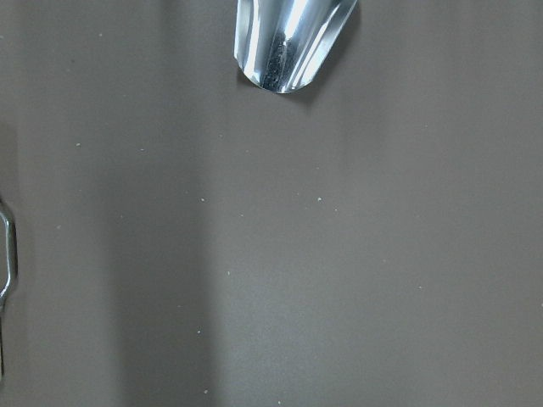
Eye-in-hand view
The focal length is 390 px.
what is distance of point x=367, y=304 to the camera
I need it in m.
About 0.361 m

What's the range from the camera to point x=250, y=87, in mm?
About 346 mm

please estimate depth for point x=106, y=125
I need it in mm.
About 346 mm

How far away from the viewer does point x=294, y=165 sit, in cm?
About 35.2 cm

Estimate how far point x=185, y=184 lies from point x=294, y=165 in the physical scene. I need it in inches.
About 3.9 in

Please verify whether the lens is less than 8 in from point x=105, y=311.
No

